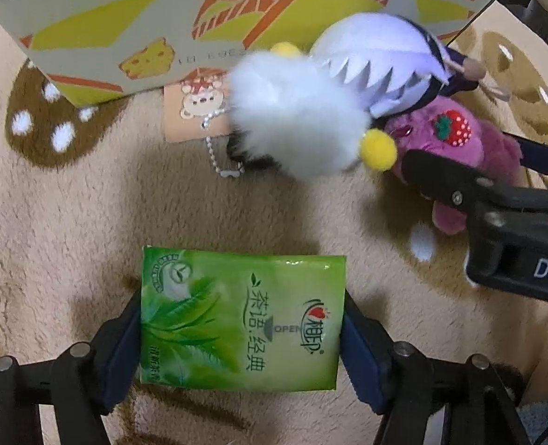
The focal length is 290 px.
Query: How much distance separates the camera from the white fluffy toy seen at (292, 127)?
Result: approximately 92 mm
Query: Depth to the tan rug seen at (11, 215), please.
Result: approximately 113 mm
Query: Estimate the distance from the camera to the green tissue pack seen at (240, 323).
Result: approximately 92 mm
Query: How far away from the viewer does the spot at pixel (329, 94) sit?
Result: approximately 92 mm
